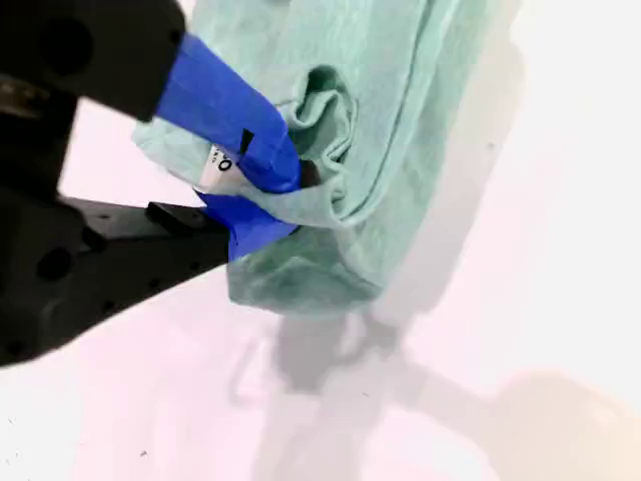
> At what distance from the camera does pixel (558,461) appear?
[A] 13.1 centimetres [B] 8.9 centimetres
[A]
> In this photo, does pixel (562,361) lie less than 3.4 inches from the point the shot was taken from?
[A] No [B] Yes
[A]
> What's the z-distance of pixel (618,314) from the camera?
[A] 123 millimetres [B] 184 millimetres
[A]
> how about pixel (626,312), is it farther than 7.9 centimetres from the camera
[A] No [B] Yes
[B]
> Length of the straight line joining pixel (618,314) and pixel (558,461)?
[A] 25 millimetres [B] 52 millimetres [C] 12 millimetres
[B]
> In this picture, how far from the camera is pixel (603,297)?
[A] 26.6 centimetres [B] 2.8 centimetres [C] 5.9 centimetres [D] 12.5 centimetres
[D]
